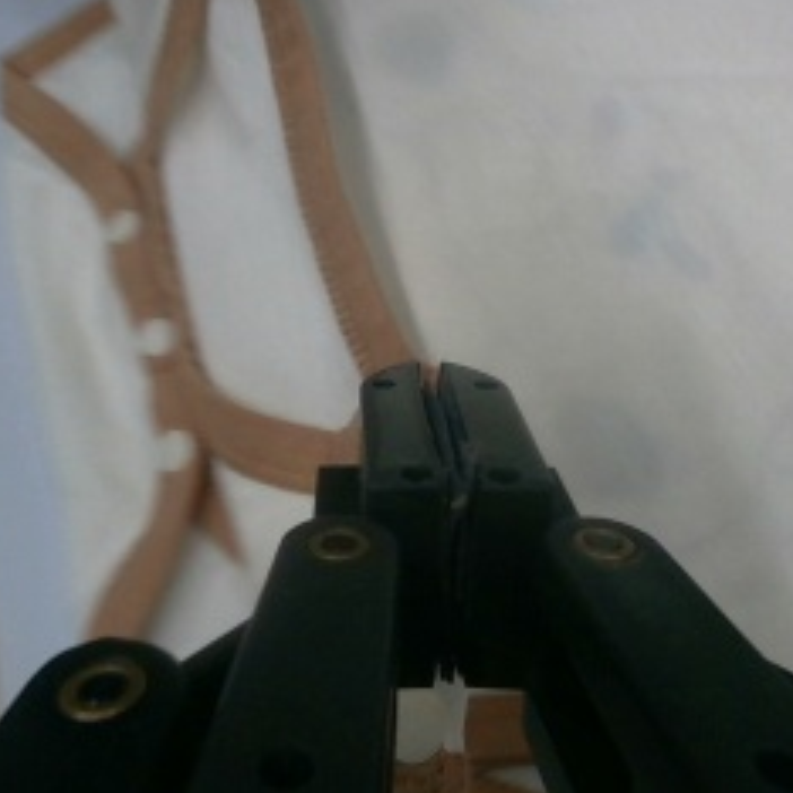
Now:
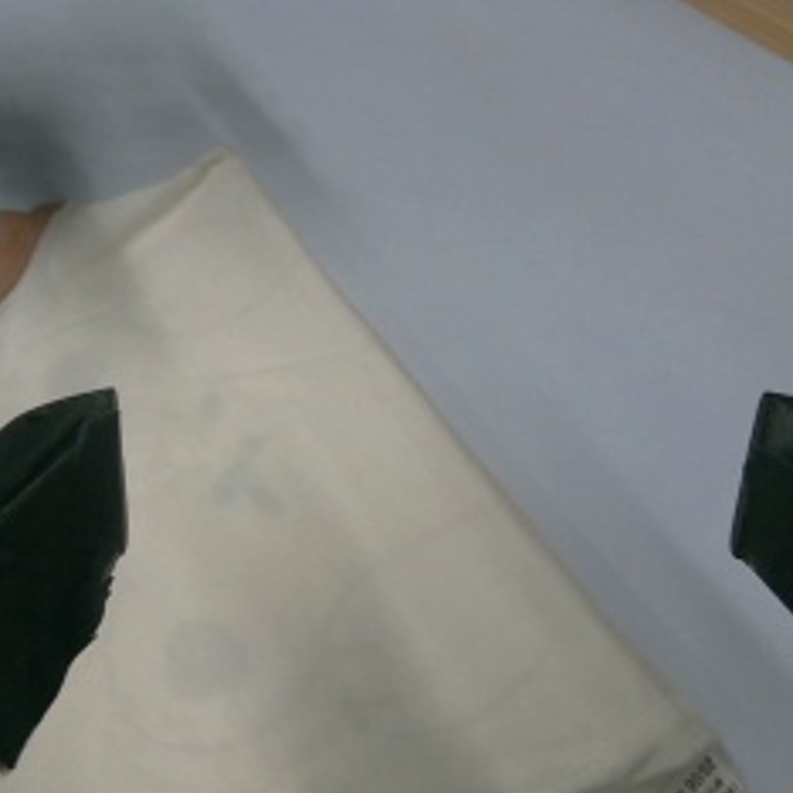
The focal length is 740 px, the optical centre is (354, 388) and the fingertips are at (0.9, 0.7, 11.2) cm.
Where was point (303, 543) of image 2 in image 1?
[738, 326]
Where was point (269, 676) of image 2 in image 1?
[691, 488]
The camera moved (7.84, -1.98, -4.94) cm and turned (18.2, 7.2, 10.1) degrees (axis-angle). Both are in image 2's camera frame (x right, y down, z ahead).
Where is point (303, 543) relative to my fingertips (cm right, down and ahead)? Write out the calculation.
Same point in image 1: (738, 326)
Lens distortion: small
Corrected for the turn = (738, 326) rotated by (-18.2, -7.2, -10.1) degrees = (634, 504)
Shift in x = 634 - 303 = 331 px
Pixels from centre = 634 - 354 = 280 px
Depth = (focal length * move right - pixels from centre * move ahead) / shift = (740 * 7.84 - 280 * (-4.94)) / 331 = (5801.6 - (-1383.2)) / 331 = 7184.8 / 331 = 21.7 cm
Right of the camera = (x - centre x) * depth / focal length = (303 - 354) * 21.7 / 740 = -1.5 cm
Down from the camera = (y - centre y) * depth / focal length = (543 - 388) * 21.7 / 740 = 4.5 cm
From the fingertips = (right, down, depth) - fingertips = (-1.5, 4.5, 21.7) - (0.9, 0.7, 11.2) = (-2.4, 3.8, 10.5) cm
Would the fingertips close on that exact spot? no
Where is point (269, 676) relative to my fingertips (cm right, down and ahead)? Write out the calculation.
Same point in image 1: (691, 488)
Lens distortion: small
Corrected for the turn = (691, 488) rotated by (-18.2, -7.2, -10.1) degrees = (641, 676)
Shift in x = 641 - 269 = 372 px
Pixels from centre = 641 - 354 = 287 px
Depth = (focal length * move right - pixels from centre * move ahead) / shift = (740 * 7.84 - 287 * (-4.94)) / 372 = (5801.6 - (-1417.78)) / 372 = 7219.38 / 372 = 19.4 cm
Right of the camera = (x - centre x) * depth / focal length = (269 - 354) * 19.4 / 740 = -2.2 cm
Down from the camera = (y - centre y) * depth / focal length = (676 - 388) * 19.4 / 740 = 7.6 cm
From the fingertips = (right, down, depth) - fingertips = (-2.2, 7.6, 19.4) - (0.9, 0.7, 11.2) = (-3.1, 6.9, 8.2) cm
Would the fingertips close on that exact spot? no
